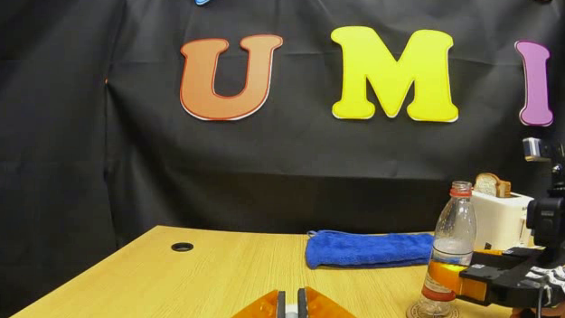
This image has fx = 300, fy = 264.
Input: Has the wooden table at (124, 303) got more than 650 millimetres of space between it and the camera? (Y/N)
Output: N
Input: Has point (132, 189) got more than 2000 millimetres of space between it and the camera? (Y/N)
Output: N
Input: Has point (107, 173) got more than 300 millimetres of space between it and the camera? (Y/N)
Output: Y
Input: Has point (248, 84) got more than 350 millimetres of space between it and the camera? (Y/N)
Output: Y
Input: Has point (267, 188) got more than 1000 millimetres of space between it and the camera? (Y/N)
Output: N
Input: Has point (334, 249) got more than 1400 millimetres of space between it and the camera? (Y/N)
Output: N
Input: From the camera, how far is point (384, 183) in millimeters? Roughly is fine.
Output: 696 millimetres
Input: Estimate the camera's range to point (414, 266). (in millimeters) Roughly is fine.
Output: 510 millimetres
